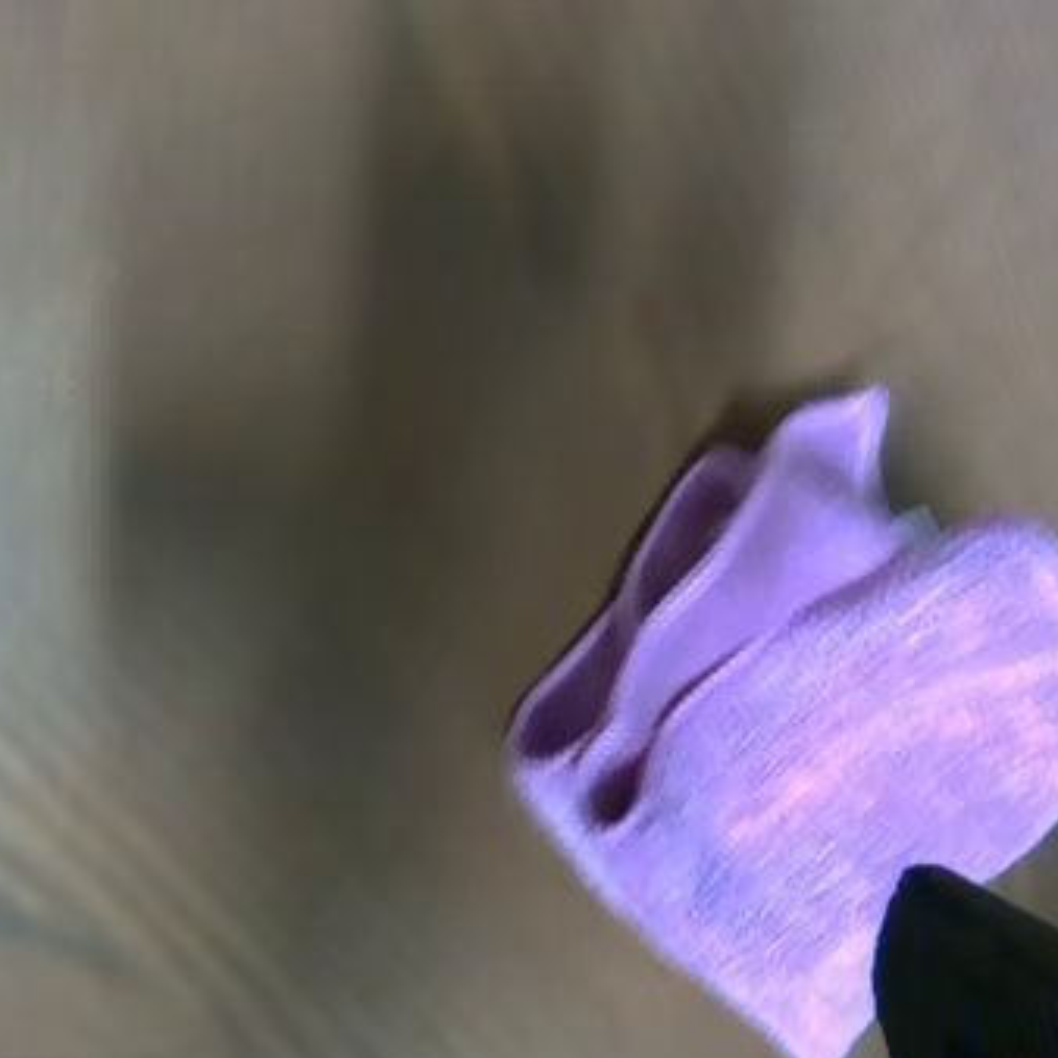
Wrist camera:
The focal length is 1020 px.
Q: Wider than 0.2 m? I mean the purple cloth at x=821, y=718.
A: Nope
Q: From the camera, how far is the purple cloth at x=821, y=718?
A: About 24.3 cm.
